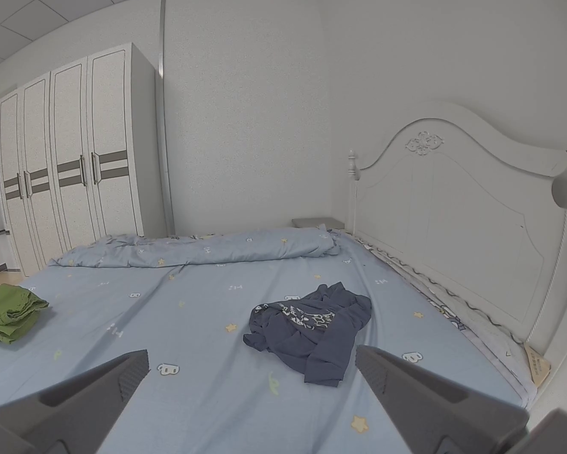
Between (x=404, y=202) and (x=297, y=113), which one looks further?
(x=297, y=113)

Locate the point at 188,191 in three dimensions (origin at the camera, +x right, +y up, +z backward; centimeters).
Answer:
(-86.9, 33.4, -191.3)

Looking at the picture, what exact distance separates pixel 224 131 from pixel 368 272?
1653mm

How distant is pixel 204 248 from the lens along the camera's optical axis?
3.430ft

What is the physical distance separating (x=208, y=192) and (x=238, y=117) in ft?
2.41

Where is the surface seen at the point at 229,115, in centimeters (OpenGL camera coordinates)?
(-45.0, 100.5, -183.7)

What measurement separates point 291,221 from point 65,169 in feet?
6.61

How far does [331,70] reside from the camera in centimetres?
177.1

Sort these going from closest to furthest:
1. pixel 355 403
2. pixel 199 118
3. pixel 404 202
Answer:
pixel 355 403 < pixel 404 202 < pixel 199 118

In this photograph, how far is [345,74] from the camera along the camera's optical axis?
4.970 feet

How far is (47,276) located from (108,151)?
96.4 centimetres

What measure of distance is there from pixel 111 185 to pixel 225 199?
3.209 ft

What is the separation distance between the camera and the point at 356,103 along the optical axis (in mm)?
1420

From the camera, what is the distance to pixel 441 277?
77.3cm

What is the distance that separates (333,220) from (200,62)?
189.0 cm

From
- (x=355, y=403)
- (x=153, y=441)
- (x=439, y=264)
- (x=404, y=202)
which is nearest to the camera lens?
(x=153, y=441)

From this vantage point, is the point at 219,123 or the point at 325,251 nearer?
the point at 325,251

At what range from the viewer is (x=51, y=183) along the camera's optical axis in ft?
3.90

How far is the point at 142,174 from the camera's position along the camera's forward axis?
143.0cm

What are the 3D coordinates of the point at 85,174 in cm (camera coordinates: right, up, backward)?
(-146.3, 42.9, -124.6)

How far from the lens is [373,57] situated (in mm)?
1100

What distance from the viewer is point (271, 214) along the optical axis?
2075 millimetres
